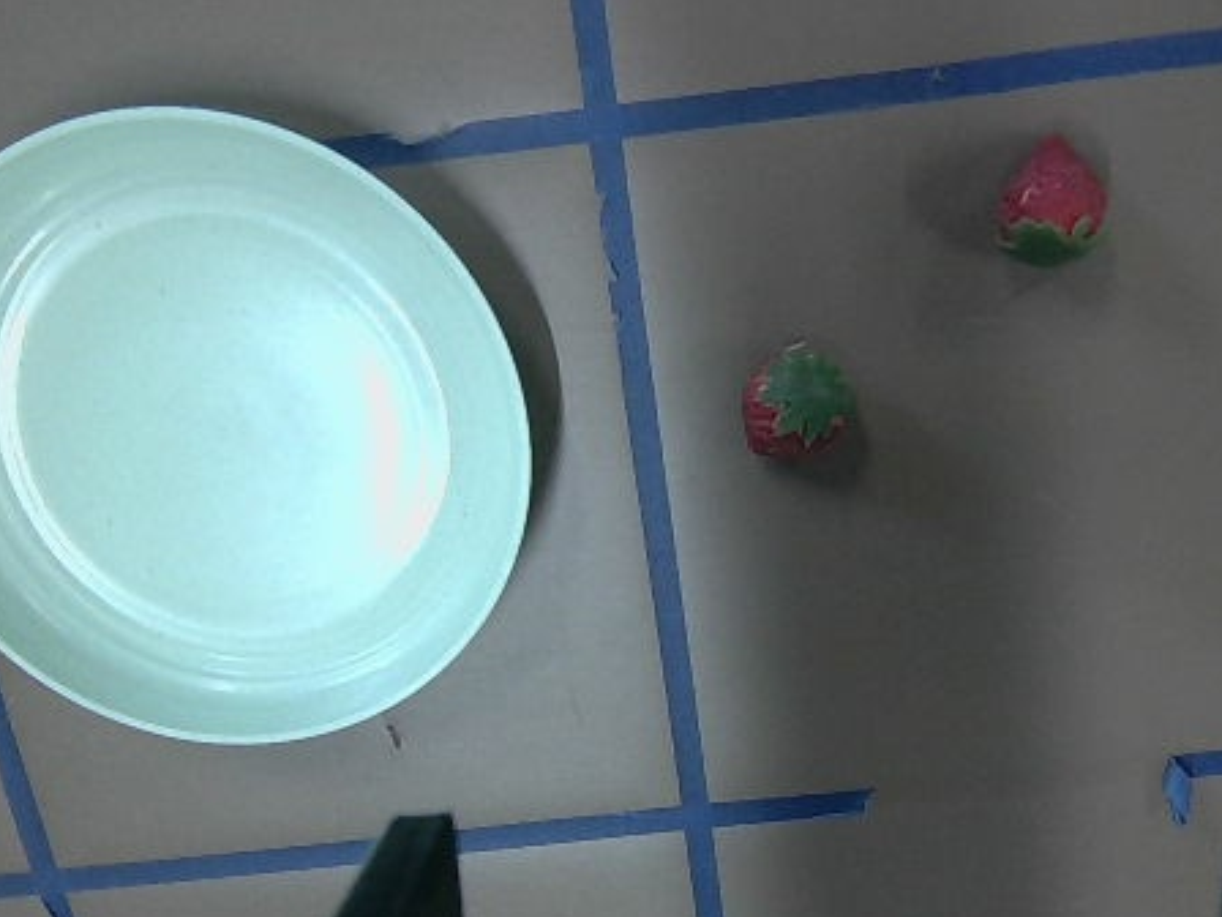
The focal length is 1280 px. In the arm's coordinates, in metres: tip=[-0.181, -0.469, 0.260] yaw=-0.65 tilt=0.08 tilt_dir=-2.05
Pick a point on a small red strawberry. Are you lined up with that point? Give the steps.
Small red strawberry: at (1056, 200)
Where the gripper would land: (791, 445)
Offset right in the image ≈ 0.074 m
Offset up in the image ≈ 0.069 m
Image right, in the arm's axes = (cos(yaw), sin(yaw)) = (cos(-0.65), sin(-0.65)) = (0.796, -0.605)
Image up, in the arm's axes = (-sin(yaw), cos(yaw)) = (0.605, 0.796)
Move = offset right × image right + offset up × image up = 0.074 × (0.796, -0.605) + 0.069 × (0.605, 0.796) = (0.101, 0.010) m
New position = tip + move = (-0.181, -0.469) + (0.101, 0.010) = (-0.080, -0.459) m
Length of the move = √(0.101² + 0.010²) = 0.101 m
Lined up (within 0.02 m)? 0.101 ≥ 0.02, so no
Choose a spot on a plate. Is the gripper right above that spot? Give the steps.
Plate: at (200, 405)
Where the gripper would land: (791, 445)
Offset right in the image ≈ -0.185 m
Offset up in the image ≈ 0.010 m
Image right, in the arm's axes = (cos(yaw), sin(yaw)) = (cos(-0.65), sin(-0.65)) = (0.796, -0.605)
Image up, in the arm's axes = (-sin(yaw), cos(yaw)) = (0.605, 0.796)
Move = offset right × image right + offset up × image up = -0.185 × (0.796, -0.605) + 0.010 × (0.605, 0.796) = (-0.141, 0.120) m
New position = tip + move = (-0.181, -0.469) + (-0.141, 0.120) = (-0.322, -0.349) m
Length of the move = √((-0.141)² + 0.120²) = 0.185 m
Lined up (within 0.02 m)? 0.185 ≥ 0.02, so no
